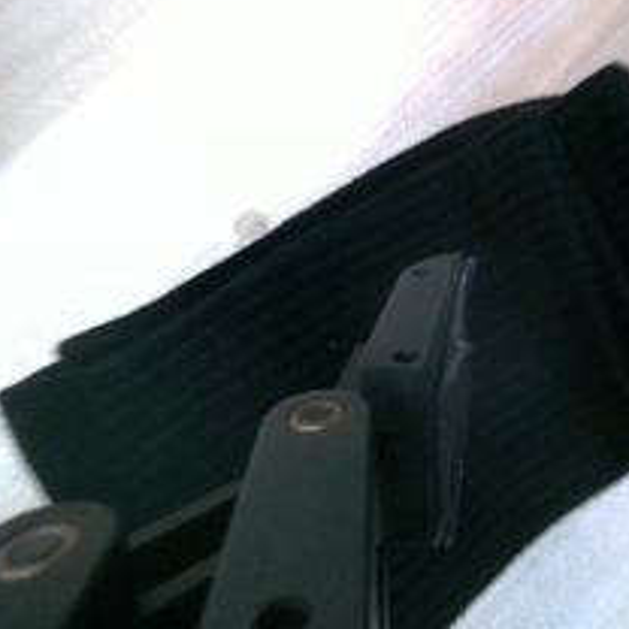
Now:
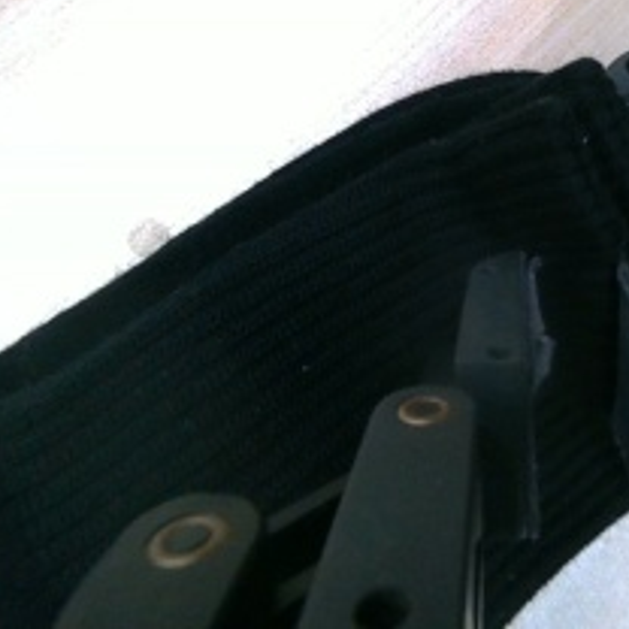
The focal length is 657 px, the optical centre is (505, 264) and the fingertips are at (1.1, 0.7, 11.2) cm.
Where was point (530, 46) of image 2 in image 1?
[557, 81]
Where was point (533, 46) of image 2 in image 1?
[559, 81]
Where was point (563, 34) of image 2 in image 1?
[584, 71]
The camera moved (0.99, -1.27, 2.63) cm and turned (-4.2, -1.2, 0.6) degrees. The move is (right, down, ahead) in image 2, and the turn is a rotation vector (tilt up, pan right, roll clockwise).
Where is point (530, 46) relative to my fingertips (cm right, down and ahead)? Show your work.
In image 1: (557, 81)
Lens distortion: small
Corrected for the turn = (557, 81) rotated by (4.2, 1.2, -0.6) degrees = (570, 27)
Disparity in x = 570 - 530 = 40 px
Pixels from centre = 570 - 505 = 65 px
Depth = (focal length * move right - pixels from centre * move ahead) / disparity = (657 * 0.99 - 65 * 2.63) / 40 = (650.43 - 170.95) / 40 = 479.48 / 40 = 12.0 cm
Right of the camera = (x - centre x) * depth / focal length = (530 - 505) * 12.0 / 657 = 0.5 cm
Down from the camera = (y - centre y) * depth / focal length = (46 - 264) * 12.0 / 657 = -4.0 cm
From the fingertips = (right, down, depth) - fingertips = (0.5, -4.0, 12.0) - (1.1, 0.7, 11.2) = (-0.6, -4.7, 0.8) cm
Would closing now pinch that exact spot? no
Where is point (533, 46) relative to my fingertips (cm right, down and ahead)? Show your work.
In image 1: (559, 81)
Lens distortion: small
Corrected for the turn = (559, 81) rotated by (4.2, 1.2, -0.6) degrees = (572, 27)
Disparity in x = 572 - 533 = 39 px
Pixels from centre = 572 - 505 = 67 px
Depth = (focal length * move right - pixels from centre * move ahead) / disparity = (657 * 0.99 - 67 * 2.63) / 39 = (650.43 - 176.21) / 39 = 474.22 / 39 = 12.2 cm
Right of the camera = (x - centre x) * depth / focal length = (533 - 505) * 12.2 / 657 = 0.5 cm
Down from the camera = (y - centre y) * depth / focal length = (46 - 264) * 12.2 / 657 = -4.0 cm
From the fingertips = (right, down, depth) - fingertips = (0.5, -4.0, 12.2) - (1.1, 0.7, 11.2) = (-0.6, -4.7, 1.0) cm
Would closing now pinch that exact spot? no
